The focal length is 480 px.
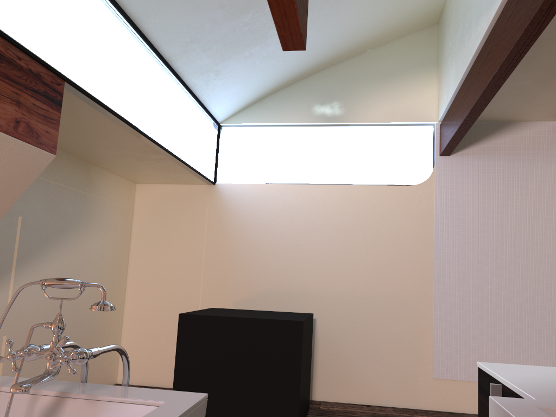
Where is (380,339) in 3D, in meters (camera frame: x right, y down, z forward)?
(0.89, 0.97, 4.20)

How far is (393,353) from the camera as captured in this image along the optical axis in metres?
4.17

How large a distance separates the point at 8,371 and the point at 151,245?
5.85ft

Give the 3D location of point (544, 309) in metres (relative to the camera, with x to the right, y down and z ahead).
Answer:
(2.22, 0.68, 4.01)

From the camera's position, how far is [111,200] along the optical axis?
168 inches

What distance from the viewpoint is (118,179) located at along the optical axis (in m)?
4.38

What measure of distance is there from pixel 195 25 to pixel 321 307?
2519 mm

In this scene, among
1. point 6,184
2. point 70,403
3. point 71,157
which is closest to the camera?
point 70,403

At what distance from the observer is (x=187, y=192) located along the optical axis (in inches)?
183

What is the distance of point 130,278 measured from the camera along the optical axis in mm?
4614

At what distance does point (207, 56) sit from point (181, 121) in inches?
21.6

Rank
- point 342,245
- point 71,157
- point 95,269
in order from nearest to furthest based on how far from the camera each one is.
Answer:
1. point 71,157
2. point 95,269
3. point 342,245

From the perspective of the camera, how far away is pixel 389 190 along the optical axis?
4341mm

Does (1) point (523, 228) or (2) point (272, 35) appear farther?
(1) point (523, 228)

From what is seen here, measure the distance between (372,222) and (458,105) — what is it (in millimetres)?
1251

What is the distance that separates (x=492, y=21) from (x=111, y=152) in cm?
265

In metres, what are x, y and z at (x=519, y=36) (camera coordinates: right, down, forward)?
(1.13, -0.89, 2.25)

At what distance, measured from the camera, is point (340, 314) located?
427cm

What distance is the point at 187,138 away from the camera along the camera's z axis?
13.0ft

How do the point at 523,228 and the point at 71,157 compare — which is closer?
the point at 71,157

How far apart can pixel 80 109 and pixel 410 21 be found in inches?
122

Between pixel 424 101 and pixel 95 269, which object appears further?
pixel 424 101

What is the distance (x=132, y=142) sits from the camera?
3251 millimetres
